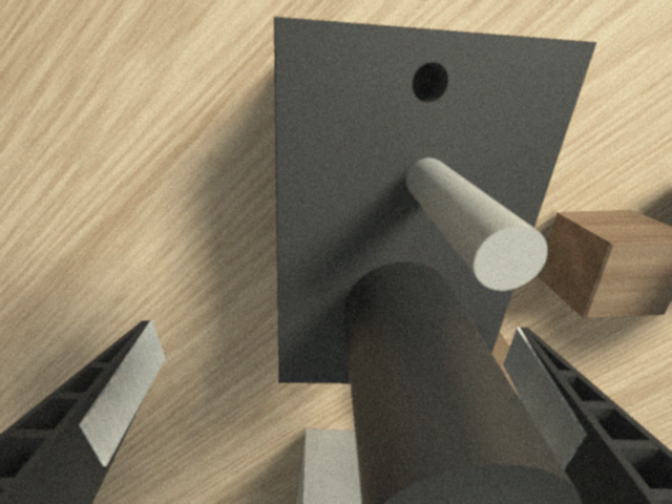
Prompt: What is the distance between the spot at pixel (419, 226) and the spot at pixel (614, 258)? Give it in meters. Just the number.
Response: 0.102

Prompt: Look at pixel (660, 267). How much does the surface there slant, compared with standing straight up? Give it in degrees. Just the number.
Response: 90

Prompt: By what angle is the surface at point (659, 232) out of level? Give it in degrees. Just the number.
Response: 90

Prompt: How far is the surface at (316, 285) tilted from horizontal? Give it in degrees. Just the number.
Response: 0

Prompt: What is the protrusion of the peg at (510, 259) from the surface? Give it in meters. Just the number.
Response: 0.045

